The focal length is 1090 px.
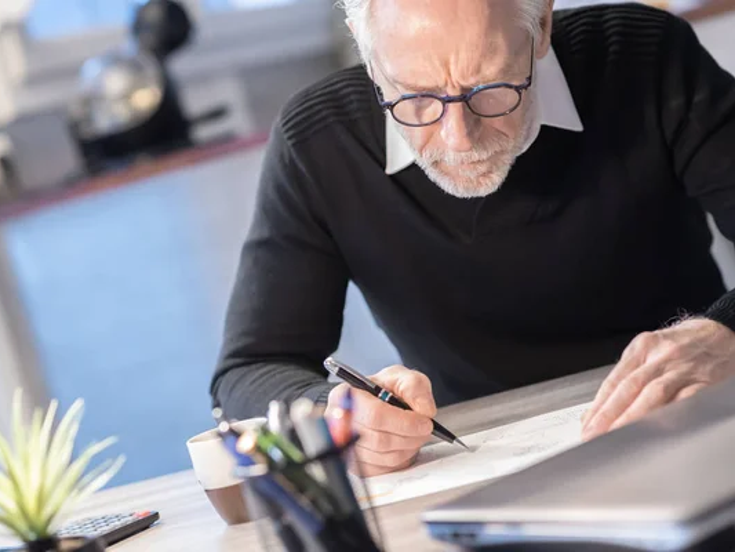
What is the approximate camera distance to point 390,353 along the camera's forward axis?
2.75 metres

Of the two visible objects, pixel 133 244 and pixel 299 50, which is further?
pixel 299 50

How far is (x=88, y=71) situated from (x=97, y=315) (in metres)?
0.68

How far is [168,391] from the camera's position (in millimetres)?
2955

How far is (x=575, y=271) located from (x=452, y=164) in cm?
28

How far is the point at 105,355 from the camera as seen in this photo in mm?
2894

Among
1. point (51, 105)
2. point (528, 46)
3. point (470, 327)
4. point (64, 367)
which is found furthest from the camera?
point (51, 105)

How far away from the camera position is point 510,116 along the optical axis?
4.16ft

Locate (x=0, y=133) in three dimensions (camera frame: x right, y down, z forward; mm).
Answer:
(-965, -376, 2862)

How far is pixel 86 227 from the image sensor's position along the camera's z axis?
287 centimetres

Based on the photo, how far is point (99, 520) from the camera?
1079 mm

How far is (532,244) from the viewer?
1.44m

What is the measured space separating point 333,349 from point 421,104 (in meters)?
0.40

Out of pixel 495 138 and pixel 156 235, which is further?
pixel 156 235

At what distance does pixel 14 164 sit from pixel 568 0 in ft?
4.95

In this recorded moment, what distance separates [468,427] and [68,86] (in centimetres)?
275

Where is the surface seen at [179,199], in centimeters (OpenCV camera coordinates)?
(-49, -20, 287)

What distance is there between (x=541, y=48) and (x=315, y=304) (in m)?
0.44

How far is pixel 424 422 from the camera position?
100cm

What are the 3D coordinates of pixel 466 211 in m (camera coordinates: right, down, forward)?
(0.13, -0.08, 1.43)

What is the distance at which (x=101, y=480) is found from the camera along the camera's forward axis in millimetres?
773

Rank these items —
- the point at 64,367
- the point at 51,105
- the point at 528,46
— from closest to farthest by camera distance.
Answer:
the point at 528,46
the point at 64,367
the point at 51,105

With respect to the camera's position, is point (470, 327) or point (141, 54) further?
point (141, 54)
